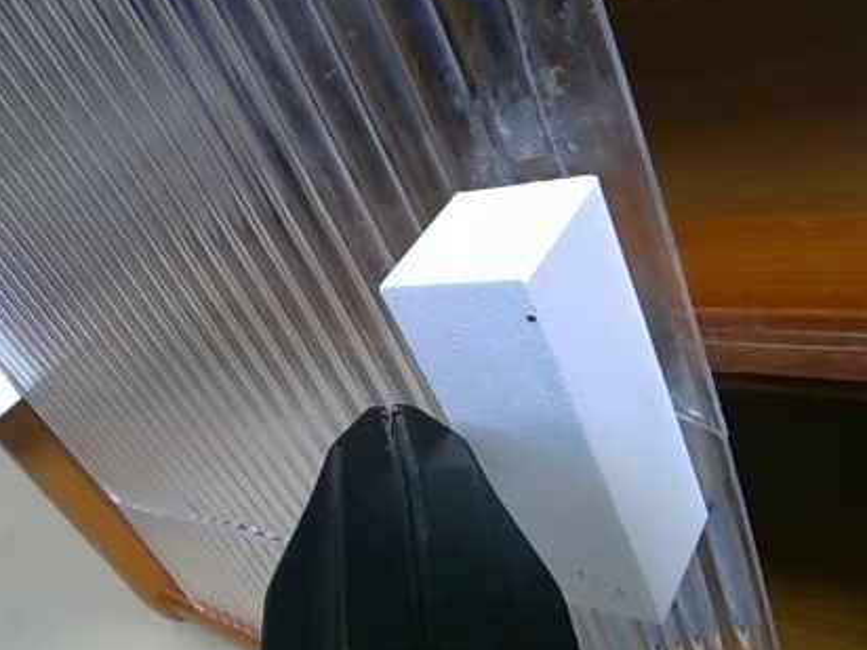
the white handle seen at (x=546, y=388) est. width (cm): 2.3
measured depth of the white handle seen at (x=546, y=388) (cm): 8.4
